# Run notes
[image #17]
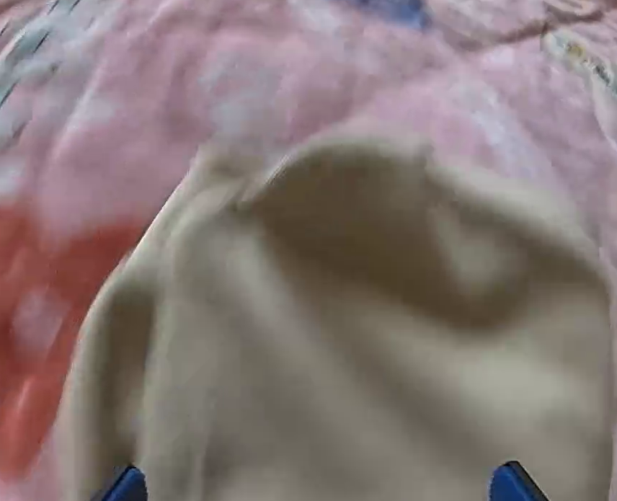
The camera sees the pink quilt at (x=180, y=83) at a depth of 31.6 centimeters.
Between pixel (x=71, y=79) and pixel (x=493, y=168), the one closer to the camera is pixel (x=71, y=79).
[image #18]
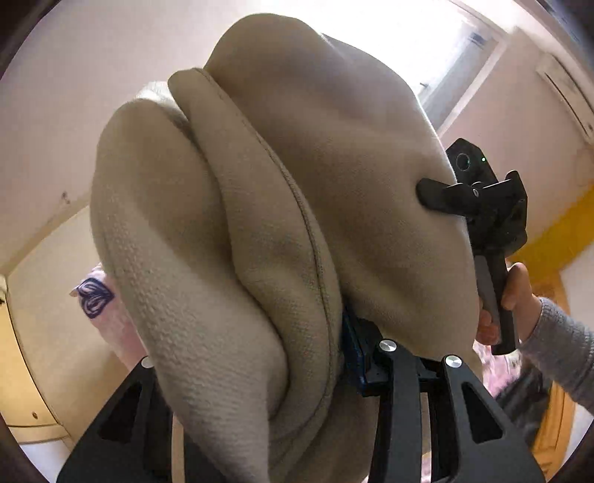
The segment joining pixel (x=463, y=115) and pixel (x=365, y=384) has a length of 270.0 centimeters.
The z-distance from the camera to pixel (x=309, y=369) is 8.7 centimeters.
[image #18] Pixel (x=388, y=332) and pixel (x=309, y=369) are 4.7 centimeters apart.
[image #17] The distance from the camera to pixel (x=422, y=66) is 40.2 centimeters.
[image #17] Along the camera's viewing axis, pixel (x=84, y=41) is 32.0 centimeters out.
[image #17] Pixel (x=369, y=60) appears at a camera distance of 38.3 centimeters.
